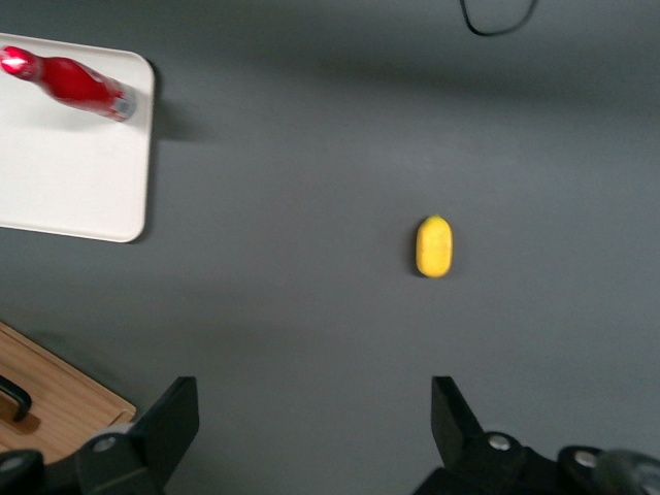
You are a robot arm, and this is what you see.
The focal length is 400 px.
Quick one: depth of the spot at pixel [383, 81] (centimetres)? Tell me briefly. Approximately 56.0 centimeters.
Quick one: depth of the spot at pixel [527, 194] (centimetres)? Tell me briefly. Approximately 58.6 centimeters.
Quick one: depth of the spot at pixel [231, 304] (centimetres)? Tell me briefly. Approximately 60.5 centimeters.
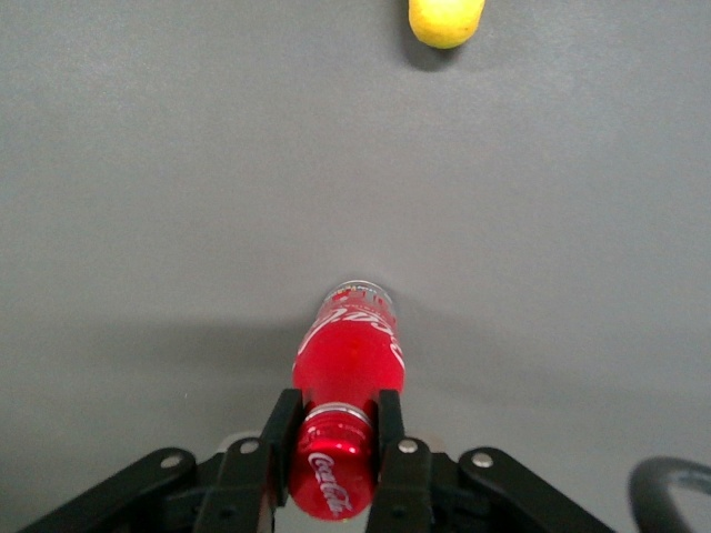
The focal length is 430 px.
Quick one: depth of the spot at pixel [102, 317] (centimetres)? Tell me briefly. Approximately 31.3 centimeters.
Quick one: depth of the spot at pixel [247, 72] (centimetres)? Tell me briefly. Approximately 28.2 centimeters.
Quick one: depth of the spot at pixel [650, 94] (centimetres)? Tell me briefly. Approximately 27.8 centimeters.
